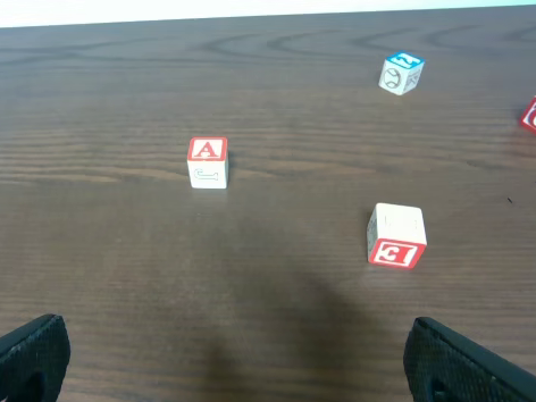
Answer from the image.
The straight-line distance between the gripper tips and the wooden cube at 395,227 is 18 cm.
